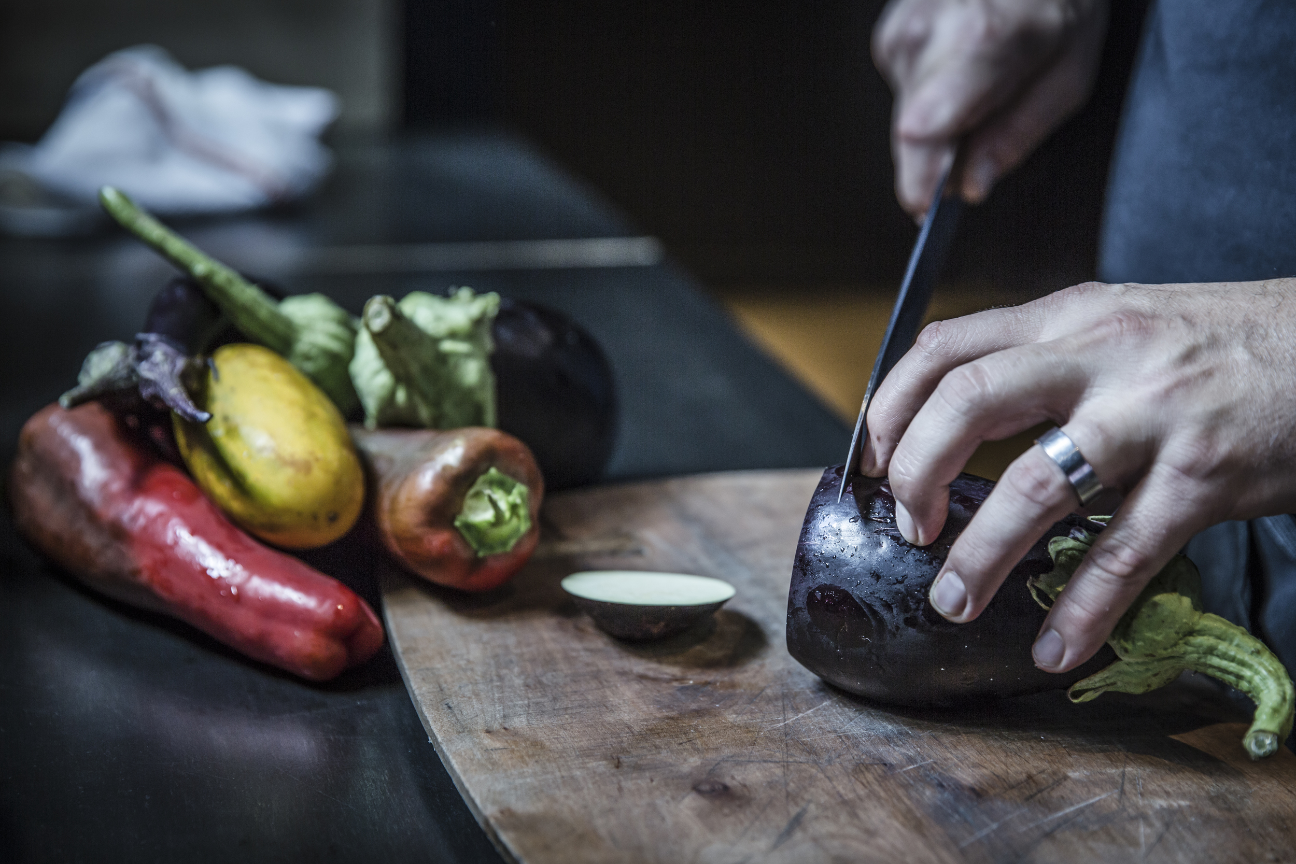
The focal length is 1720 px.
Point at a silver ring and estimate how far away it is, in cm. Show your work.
Pixel: (1071, 464)
Endpoints: (1047, 432), (1095, 496)
Size in pixels = sqrt((1095 - 1047)^2 + (496 - 432)^2) = 80 px
Physical size ≈ 2.0 cm
Distance from the camera = focal length * physical size / size in pixels = 1720 * 2.0 / 80 = 43.0 cm
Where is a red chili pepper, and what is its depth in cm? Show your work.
Pixel: (177, 548)
Endpoints: (18, 447), (361, 662)
Size in pixels = sqrt((361 - 18)^2 + (662 - 447)^2) = 405 px
Physical size ≈ 12.5 cm
Distance from the camera = focal length * physical size / size in pixels = 1720 * 12.5 / 405 = 53.1 cm
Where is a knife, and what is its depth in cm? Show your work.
Pixel: (907, 305)
Endpoints: (837, 499), (957, 154)
Size in pixels = sqrt((957 - 837)^2 + (499 - 154)^2) = 365 px
Physical size ≈ 11.3 cm
Distance from the camera = focal length * physical size / size in pixels = 1720 * 11.3 / 365 = 53.2 cm
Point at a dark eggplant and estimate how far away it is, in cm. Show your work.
Pixel: (895, 610)
Endpoints: (796, 558), (1092, 673)
Size in pixels = sqrt((1092 - 796)^2 + (673 - 558)^2) = 318 px
Physical size ≈ 8.9 cm
Distance from the camera = focal length * physical size / size in pixels = 1720 * 8.9 / 318 = 48.1 cm
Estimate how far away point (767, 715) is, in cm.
49.1
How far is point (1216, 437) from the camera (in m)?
0.435
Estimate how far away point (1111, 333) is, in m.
0.442
